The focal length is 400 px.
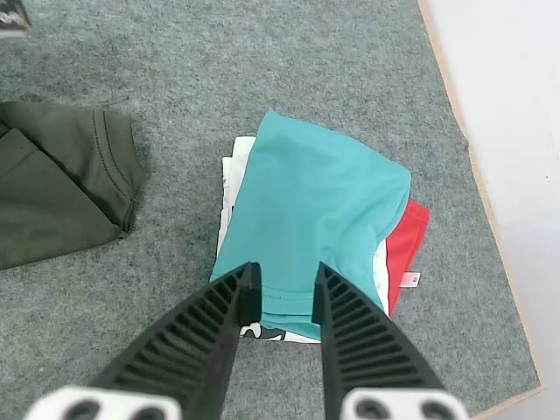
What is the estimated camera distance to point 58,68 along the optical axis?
323 millimetres

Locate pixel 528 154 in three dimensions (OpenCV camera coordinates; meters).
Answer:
(0.289, -0.061, 0.458)

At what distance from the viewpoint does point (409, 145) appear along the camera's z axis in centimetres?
45.6

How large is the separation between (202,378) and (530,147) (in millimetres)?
492

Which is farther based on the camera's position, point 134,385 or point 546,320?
point 546,320

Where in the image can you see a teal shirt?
(315, 211)

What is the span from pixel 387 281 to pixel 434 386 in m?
0.256

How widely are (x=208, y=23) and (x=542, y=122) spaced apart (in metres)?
0.376

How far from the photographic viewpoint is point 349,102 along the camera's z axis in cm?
43.8

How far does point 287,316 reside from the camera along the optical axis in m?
0.287

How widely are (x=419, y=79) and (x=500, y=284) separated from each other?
0.262 m

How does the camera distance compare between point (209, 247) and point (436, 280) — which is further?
point (436, 280)

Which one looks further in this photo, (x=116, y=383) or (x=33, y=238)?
(x=33, y=238)

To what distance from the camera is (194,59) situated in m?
0.376

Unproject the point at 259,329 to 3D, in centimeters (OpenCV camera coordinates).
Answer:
(-1.3, 9.3, 30.1)

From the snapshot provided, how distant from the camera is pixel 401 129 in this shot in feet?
1.504

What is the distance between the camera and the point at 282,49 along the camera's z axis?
0.422 metres

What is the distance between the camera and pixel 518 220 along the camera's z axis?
1.534ft
